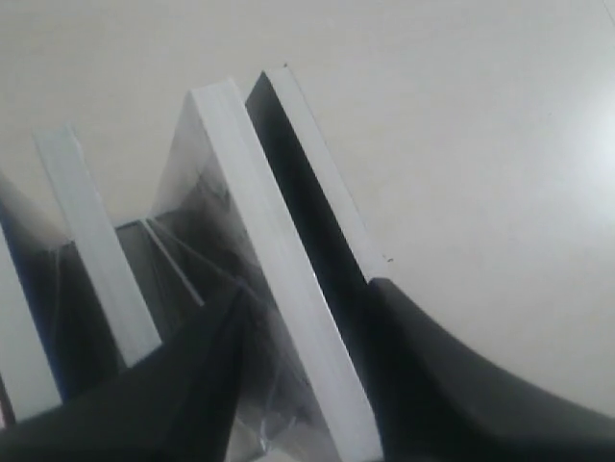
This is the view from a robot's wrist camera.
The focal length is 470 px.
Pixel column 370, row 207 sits 41.8 centimeters from the camera.
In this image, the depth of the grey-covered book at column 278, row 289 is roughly 16.1 centimeters.
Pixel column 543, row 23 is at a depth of 54.8 centimeters.
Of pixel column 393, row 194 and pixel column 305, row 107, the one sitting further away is pixel column 393, row 194.
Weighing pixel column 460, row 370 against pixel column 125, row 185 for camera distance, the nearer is pixel column 460, row 370.
